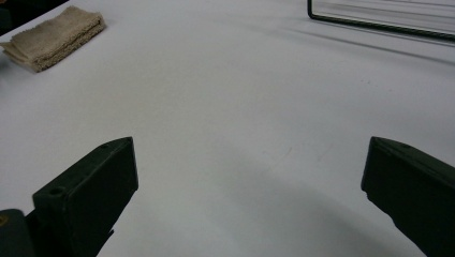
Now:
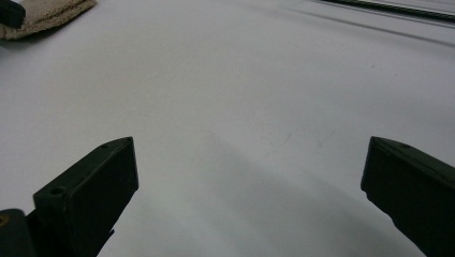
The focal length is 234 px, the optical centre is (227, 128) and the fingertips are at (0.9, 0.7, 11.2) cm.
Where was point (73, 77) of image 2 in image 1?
[85, 96]
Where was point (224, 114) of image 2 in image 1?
[228, 129]
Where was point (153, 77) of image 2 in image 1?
[160, 95]
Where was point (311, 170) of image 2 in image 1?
[311, 183]
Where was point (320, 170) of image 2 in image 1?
[319, 183]
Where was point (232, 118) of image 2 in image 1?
[235, 133]
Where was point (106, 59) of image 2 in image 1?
[115, 79]
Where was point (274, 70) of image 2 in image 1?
[274, 87]
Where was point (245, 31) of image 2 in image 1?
[247, 50]
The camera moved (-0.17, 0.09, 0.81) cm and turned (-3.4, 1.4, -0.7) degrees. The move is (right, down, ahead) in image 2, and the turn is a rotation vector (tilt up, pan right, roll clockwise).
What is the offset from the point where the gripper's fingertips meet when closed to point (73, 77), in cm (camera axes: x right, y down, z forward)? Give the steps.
Same point in image 1: (85, 96)
Lens distortion: small
With the camera's turn undone = (85, 96) rotated by (3.4, -1.4, 0.7) degrees = (76, 79)
Parallax in x = 76 - 73 = 3 px, too small to triangulate
Depth by eye ≈ 24.3 cm
Right of the camera = (x - centre x) · depth / focal length = (73 - 227) · 24.3 / 234 = -16.0 cm
Down from the camera = (y - centre y) · depth / focal length = (77 - 128) · 24.3 / 234 = -5.3 cm
From the fingertips = (right, down, depth) - fingertips = (-16.0, -5.3, 24.3) - (0.9, 0.7, 11.2) = (-16.9, -6.0, 13.1) cm
Between the fingers? no
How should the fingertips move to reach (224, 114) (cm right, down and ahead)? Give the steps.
Same point in image 1: (228, 129)
Lens distortion: small
With the camera's turn undone = (228, 129) rotated by (3.4, -1.4, 0.7) degrees = (222, 115)
Parallax in x = 222 - 224 = -2 px, too small to triangulate
Depth by eye ≈ 16.9 cm
Right of the camera = (x - centre x) · depth / focal length = (224 - 227) · 16.9 / 234 = -0.2 cm
Down from the camera = (y - centre y) · depth / focal length = (114 - 128) · 16.9 / 234 = -1.0 cm
From the fingertips = (right, down, depth) - fingertips = (-0.2, -1.0, 16.9) - (0.9, 0.7, 11.2) = (-1.1, -1.7, 5.7) cm
Between the fingers? no
